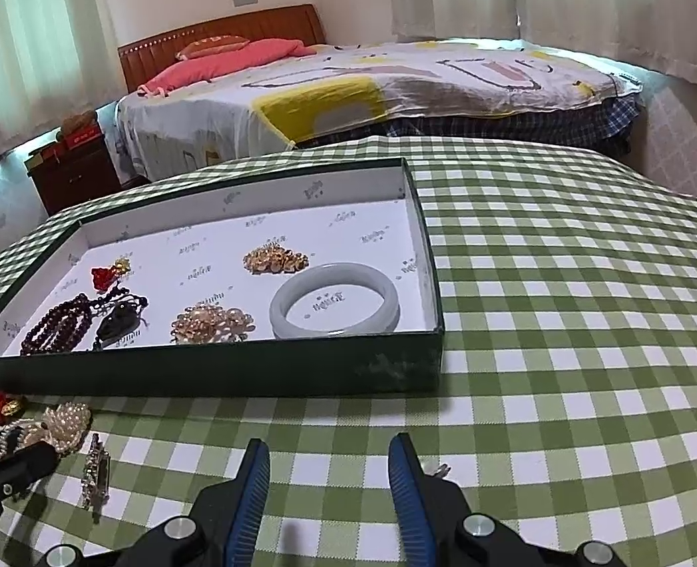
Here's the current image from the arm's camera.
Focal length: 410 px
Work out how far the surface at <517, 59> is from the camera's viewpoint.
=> ~110 centimetres
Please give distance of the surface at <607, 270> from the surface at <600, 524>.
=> ~18 centimetres
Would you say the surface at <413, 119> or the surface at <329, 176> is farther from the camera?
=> the surface at <413, 119>
